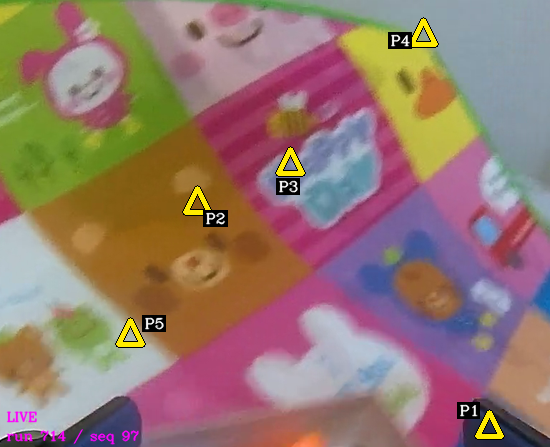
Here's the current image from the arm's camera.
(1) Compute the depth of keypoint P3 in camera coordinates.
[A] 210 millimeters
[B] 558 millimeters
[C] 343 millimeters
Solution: [B] 558 millimeters
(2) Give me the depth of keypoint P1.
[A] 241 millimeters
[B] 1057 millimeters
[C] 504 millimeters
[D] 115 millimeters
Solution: [D] 115 millimeters
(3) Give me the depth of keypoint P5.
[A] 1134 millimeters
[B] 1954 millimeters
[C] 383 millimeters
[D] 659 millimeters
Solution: [C] 383 millimeters
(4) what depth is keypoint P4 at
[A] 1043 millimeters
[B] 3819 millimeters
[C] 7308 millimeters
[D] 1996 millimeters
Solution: [A] 1043 millimeters
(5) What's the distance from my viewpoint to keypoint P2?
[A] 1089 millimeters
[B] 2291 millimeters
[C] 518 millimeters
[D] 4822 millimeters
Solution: [C] 518 millimeters
